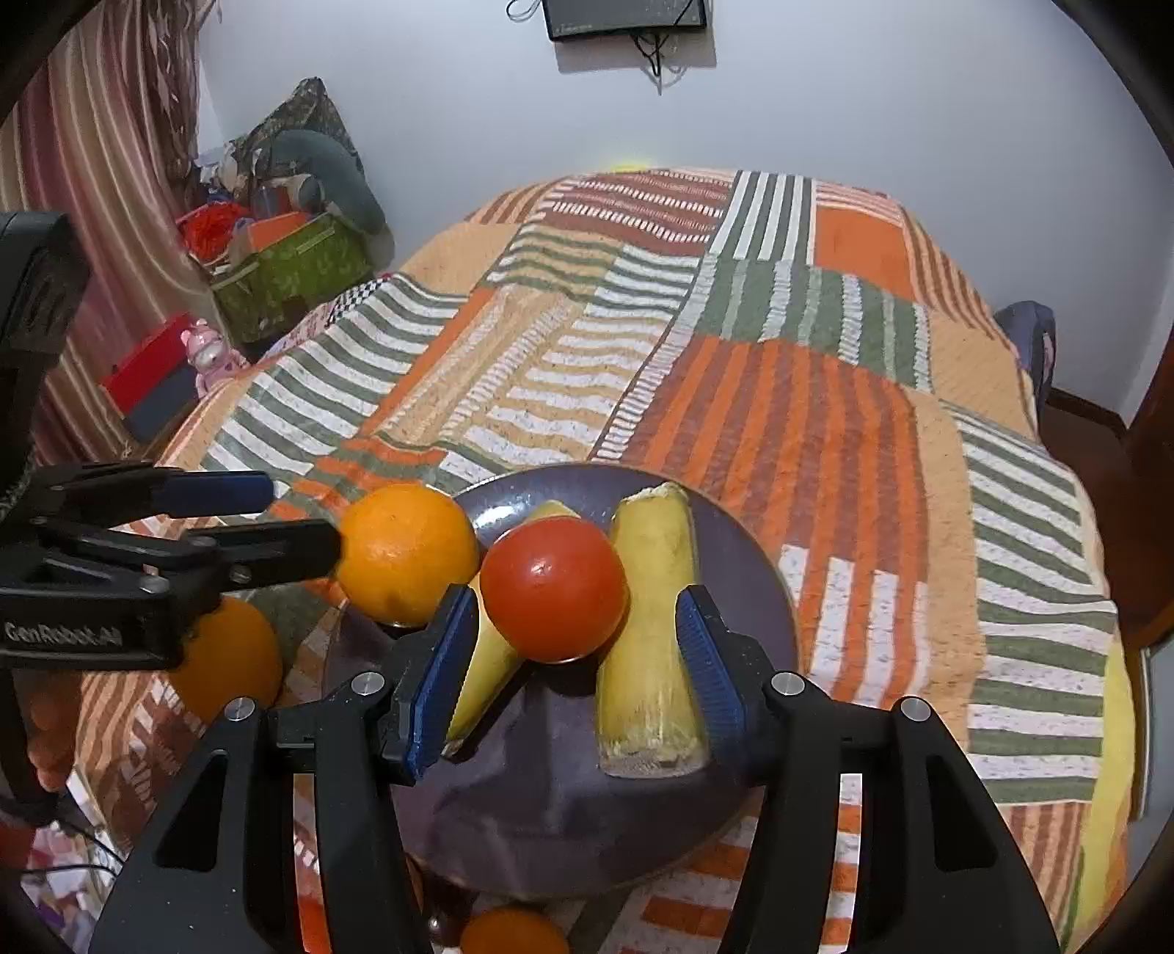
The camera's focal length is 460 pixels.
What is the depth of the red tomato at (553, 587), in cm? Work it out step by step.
Physical size ≈ 4.4 cm
Opposite edges: (535, 521), (573, 659)
Apparent size = √((573 − 535)² + (659 − 521)²) = 143 px
Depth = focal length × physical size / apparent size = 460 × 4.4 / 143 = 14.2 cm
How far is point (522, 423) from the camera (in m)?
0.274
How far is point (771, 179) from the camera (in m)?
0.455
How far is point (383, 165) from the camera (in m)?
1.139
